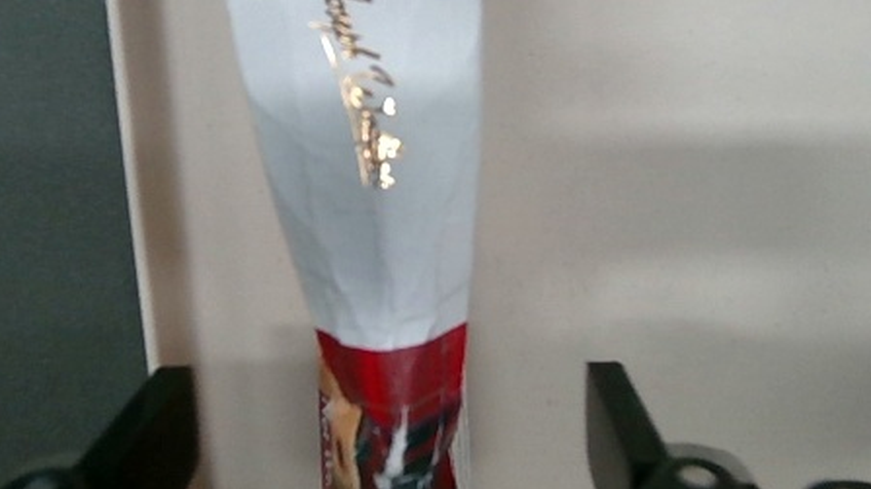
the red cookie box at pixel (361, 47) camera distance:
10 cm
EE vertical move in image to aim at the red cookie box at pixel (361, 47):
Up
